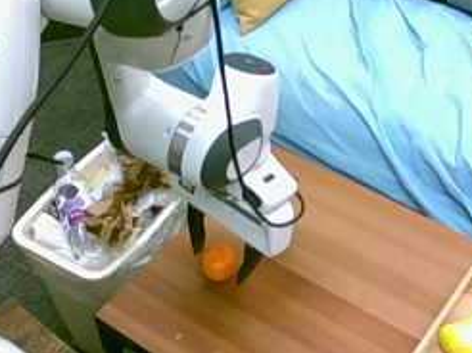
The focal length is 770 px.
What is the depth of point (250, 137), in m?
0.90
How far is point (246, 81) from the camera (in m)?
0.91
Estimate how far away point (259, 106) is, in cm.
92.6
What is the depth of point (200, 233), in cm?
115.2
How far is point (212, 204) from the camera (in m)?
1.09
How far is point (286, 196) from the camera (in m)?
1.01
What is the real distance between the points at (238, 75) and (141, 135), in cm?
13.5
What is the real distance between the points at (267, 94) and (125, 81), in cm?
18.9
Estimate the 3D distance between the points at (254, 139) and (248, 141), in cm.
1.1
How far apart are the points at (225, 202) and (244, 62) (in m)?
0.21
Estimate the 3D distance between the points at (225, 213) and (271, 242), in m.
0.08
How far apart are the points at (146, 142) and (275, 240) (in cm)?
23.2
